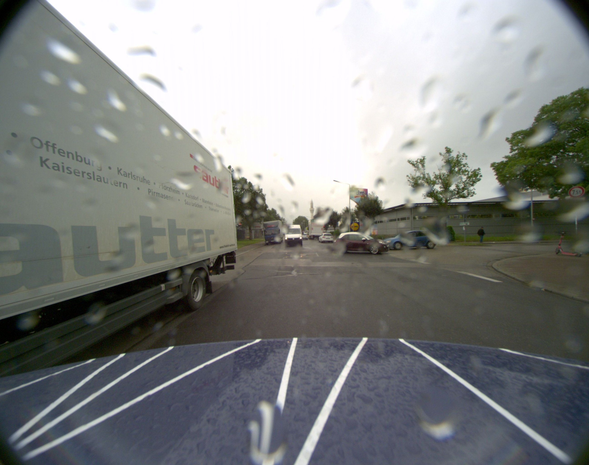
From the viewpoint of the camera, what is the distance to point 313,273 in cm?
856

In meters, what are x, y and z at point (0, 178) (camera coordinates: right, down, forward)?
(-2.18, -0.42, 1.53)

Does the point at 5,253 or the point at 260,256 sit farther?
the point at 260,256

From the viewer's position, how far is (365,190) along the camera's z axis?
107 ft

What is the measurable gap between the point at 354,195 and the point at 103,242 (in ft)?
108

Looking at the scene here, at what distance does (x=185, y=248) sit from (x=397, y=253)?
13875 millimetres

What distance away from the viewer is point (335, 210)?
5242 cm

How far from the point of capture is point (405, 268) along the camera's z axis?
9.11 m

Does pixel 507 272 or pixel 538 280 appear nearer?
pixel 538 280

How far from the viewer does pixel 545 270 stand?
802 centimetres

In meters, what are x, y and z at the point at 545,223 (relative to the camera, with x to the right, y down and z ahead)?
(34.25, -1.62, 28.36)

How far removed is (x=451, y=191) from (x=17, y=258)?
24992 mm

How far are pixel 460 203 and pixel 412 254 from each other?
20.6 meters

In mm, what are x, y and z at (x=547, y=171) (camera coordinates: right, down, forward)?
(13458, -3383, 11048)

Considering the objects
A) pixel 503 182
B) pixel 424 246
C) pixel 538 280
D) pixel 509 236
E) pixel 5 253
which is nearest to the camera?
pixel 5 253

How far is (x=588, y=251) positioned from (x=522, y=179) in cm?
461

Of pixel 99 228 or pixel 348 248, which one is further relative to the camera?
pixel 348 248

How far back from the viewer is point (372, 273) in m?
8.17

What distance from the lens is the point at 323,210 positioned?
42757 mm

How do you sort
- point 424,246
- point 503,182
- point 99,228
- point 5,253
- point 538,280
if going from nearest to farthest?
point 5,253 < point 99,228 < point 538,280 < point 503,182 < point 424,246

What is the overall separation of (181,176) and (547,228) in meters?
44.2

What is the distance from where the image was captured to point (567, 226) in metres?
28.5

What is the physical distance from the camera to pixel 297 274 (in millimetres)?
8419
